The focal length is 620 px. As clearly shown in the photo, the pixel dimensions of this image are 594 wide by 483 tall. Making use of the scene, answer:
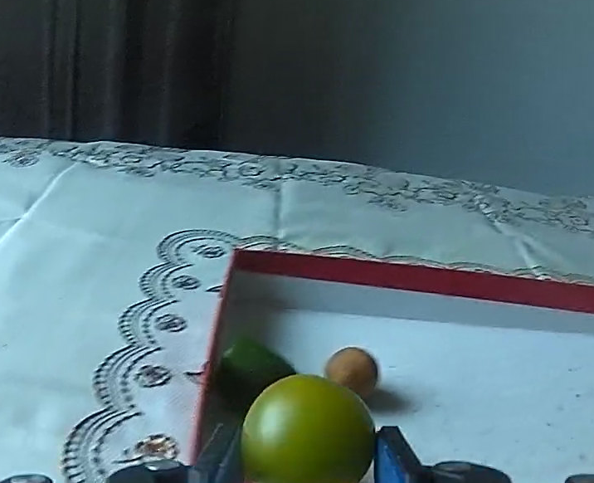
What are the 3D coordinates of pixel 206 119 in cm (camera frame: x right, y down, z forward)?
(-20.5, -27.6, 137.3)

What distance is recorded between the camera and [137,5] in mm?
1116

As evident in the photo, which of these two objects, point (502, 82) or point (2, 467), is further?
point (502, 82)

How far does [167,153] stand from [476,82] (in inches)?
30.05

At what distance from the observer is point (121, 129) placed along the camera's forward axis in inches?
44.57

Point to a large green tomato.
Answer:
(307, 439)

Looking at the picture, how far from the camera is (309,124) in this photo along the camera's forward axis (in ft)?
4.313

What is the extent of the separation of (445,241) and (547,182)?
0.789 m

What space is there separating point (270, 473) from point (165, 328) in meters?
0.210

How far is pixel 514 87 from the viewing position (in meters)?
1.151

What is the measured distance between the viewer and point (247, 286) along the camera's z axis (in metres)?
0.355

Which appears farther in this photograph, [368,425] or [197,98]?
[197,98]

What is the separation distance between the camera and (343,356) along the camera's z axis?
28.2cm

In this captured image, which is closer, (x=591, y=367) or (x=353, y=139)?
(x=591, y=367)

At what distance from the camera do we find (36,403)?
257 millimetres

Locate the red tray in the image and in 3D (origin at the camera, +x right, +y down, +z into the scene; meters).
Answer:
(446, 283), at (0.090, 0.025, 0.365)

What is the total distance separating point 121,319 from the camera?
333 millimetres

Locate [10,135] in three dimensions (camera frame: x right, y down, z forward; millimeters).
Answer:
(-410, -157, 815)

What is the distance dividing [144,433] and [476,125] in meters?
1.086
